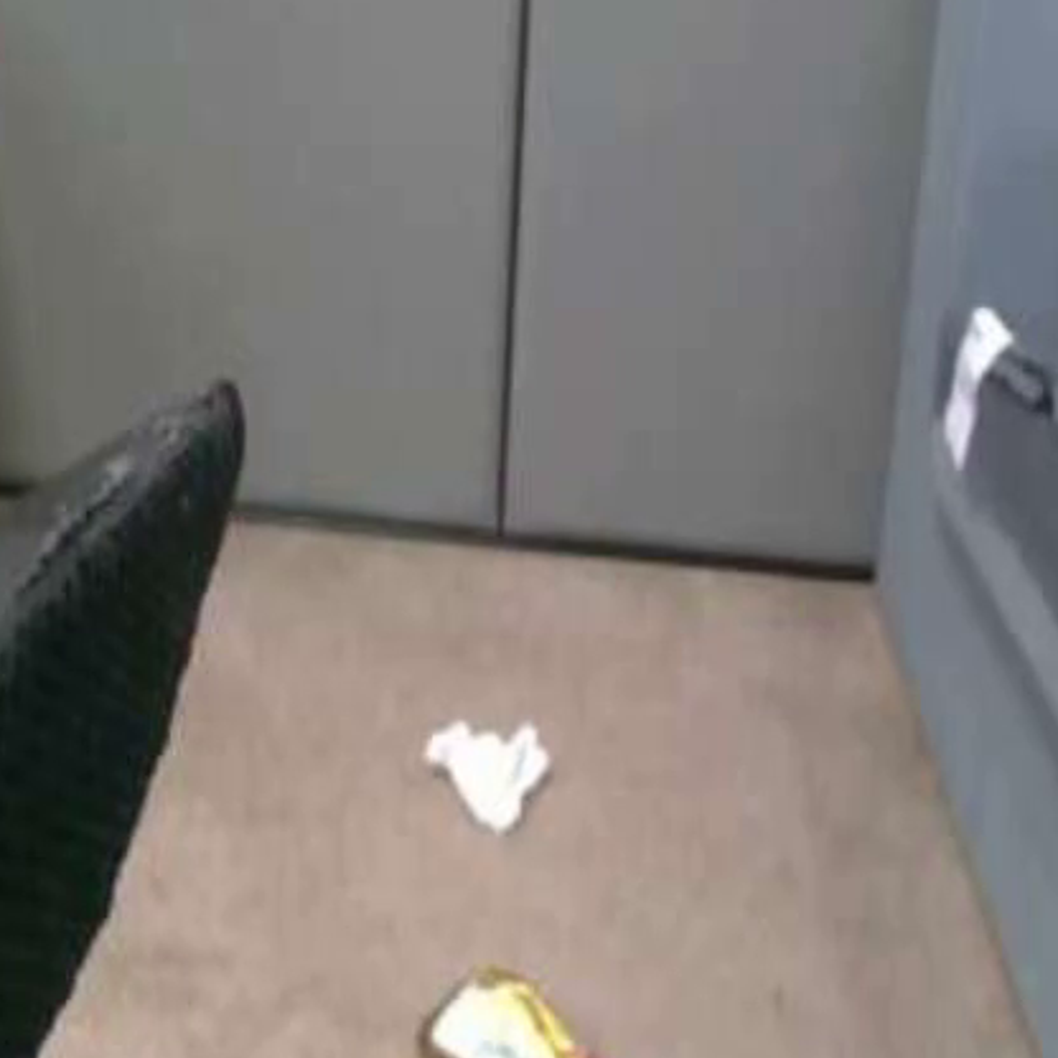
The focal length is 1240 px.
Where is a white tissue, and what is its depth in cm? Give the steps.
Position in the image: (492, 766)
Edge pixels: (458, 794), (535, 728)
Size in the image = √((535 - 458)² + (794 - 728)²) = 101 px
True size ≈ 8.7 cm
Distance from the camera = focal length · true size / size in the image = 1240 · 8.7 / 101 = 106.8 cm
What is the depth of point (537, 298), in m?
1.36
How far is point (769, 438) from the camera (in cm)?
140.5
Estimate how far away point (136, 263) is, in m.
1.34
